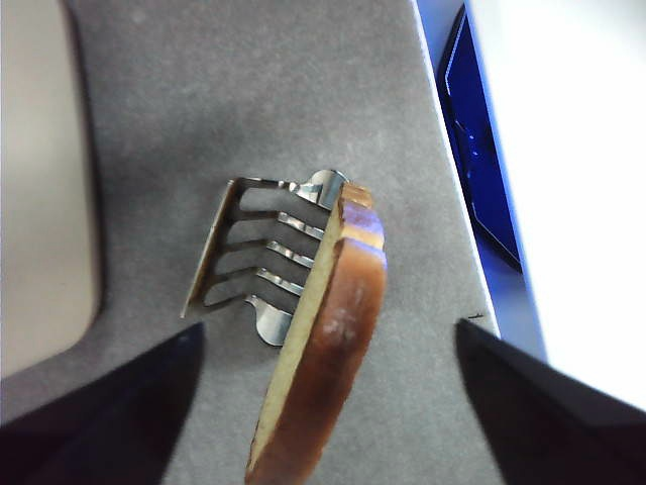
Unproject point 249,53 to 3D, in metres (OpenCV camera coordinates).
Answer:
(-0.049, -0.114, 0.277)

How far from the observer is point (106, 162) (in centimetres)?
30.8

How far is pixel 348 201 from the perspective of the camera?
18.9 centimetres

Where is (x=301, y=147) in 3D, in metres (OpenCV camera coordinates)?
(-0.018, -0.058, 0.278)

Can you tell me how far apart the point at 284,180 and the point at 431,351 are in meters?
0.14

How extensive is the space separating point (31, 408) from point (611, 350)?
40.4 centimetres

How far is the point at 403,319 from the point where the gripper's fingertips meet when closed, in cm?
15.3

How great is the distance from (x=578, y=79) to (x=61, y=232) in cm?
30.0

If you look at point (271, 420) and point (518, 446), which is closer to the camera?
point (518, 446)

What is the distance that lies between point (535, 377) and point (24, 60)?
286mm

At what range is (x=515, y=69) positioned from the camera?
251mm

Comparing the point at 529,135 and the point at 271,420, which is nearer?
the point at 271,420

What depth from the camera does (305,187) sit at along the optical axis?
11.05 inches

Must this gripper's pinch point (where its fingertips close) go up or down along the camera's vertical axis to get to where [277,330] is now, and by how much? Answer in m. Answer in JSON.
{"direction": "down", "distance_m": 0.030}

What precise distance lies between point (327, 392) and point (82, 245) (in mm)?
236

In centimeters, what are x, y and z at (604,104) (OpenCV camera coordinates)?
(14.5, -7.4, 24.4)

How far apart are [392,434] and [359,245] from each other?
203mm

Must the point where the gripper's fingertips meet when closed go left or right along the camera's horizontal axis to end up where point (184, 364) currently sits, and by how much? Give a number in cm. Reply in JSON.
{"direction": "left", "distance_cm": 3.5}

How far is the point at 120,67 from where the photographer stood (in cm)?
29.7

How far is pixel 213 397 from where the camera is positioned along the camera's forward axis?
314 mm

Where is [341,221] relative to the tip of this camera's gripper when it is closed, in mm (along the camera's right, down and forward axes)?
(4, -34, 23)

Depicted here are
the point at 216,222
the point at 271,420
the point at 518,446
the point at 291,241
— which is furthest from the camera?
the point at 291,241

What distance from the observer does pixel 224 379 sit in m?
0.31

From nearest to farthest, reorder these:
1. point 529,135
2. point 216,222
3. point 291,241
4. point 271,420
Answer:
1. point 271,420
2. point 216,222
3. point 529,135
4. point 291,241

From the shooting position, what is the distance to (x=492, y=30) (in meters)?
0.25

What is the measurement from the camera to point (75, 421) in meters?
0.08
